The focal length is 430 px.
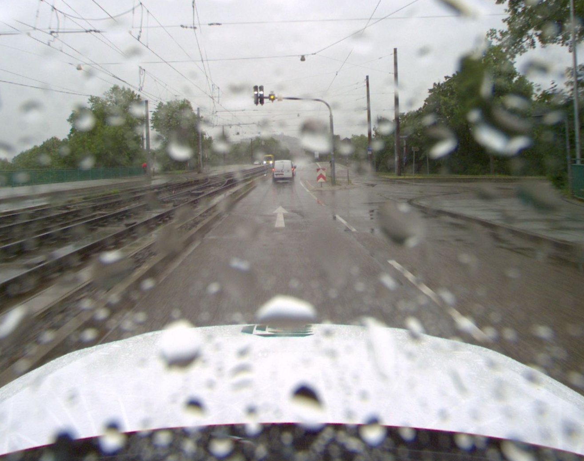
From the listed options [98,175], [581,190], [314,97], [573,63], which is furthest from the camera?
[98,175]

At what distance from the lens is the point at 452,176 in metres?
38.8

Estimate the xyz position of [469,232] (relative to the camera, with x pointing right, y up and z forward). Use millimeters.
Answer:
(3622, 15, 9238)

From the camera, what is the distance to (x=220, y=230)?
32.5ft

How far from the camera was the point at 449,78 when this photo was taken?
43200mm

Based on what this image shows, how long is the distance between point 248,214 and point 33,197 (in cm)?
1601

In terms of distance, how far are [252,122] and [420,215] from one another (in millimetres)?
15817

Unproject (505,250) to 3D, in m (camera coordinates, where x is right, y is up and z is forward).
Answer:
(3.55, -0.29, 7.59)

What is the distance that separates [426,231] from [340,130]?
1559cm

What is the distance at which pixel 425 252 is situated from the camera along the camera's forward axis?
7.49m

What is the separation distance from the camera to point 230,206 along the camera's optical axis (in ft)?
49.2

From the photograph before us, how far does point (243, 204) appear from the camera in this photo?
1643 centimetres

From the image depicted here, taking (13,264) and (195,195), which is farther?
(195,195)

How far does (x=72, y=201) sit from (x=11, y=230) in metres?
8.37

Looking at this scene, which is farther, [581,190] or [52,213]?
[52,213]

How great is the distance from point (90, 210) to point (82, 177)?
31561mm

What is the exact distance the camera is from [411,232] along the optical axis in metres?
9.39

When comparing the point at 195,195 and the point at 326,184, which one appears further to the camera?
the point at 326,184

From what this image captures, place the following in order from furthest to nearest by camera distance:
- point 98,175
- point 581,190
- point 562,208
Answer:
point 98,175 > point 581,190 > point 562,208

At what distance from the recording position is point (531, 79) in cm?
3597

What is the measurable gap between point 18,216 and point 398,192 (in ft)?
55.2

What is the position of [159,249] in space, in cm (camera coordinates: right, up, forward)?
(-214, -28, 697)

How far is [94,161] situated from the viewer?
46.9 meters
